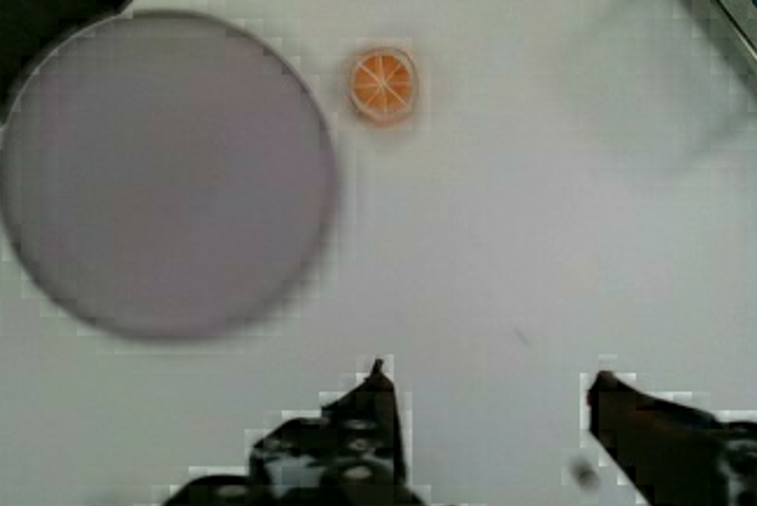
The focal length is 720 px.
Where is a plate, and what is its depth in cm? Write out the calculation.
Position in the image: (166, 176)
Opposite edges: (46, 58), (285, 297)
Span in the image = √((285 − 46)² + (297 − 58)²) = 338 px
Actual span ≈ 24.3 cm
Distance from the camera = focal length × actual span / span in the image = 720 × 24.3 / 338 = 51.8 cm
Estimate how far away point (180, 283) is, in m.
0.534
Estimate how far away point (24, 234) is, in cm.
53.4
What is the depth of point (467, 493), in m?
0.541
